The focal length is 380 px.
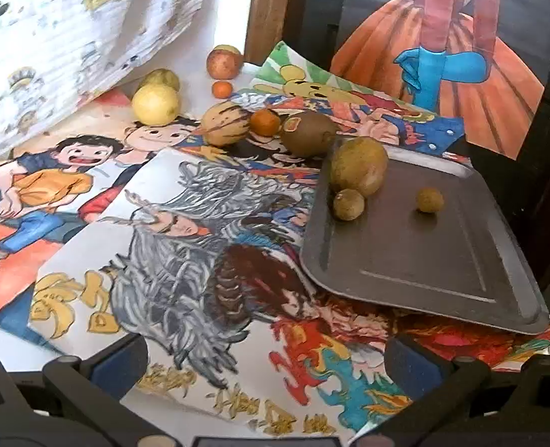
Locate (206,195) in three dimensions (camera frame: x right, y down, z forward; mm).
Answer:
(-57, -23, 309)

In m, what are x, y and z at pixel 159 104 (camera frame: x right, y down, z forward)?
(-0.133, -0.140, 0.406)

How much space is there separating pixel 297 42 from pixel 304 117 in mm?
634

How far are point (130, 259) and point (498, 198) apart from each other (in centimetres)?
110.6

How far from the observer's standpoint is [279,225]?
287 mm

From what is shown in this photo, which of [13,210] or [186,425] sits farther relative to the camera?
[13,210]

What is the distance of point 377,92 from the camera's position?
29.37 inches

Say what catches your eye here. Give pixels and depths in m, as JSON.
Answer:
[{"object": "large yellow-brown fruit", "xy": [359, 167], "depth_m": 0.328}, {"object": "grey tray", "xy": [454, 260], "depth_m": 0.296}]

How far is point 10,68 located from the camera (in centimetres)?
24.3

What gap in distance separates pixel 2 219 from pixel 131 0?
0.994 feet

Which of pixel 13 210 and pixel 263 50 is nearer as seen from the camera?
pixel 13 210

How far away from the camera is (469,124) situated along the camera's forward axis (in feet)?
2.990

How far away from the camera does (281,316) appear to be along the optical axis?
0.207 m

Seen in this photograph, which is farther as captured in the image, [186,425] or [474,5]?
[474,5]

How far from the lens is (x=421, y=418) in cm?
6.4

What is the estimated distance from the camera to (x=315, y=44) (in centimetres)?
90.3

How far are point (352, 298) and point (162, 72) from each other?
1.376 feet

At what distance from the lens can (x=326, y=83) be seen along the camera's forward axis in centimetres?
73.3
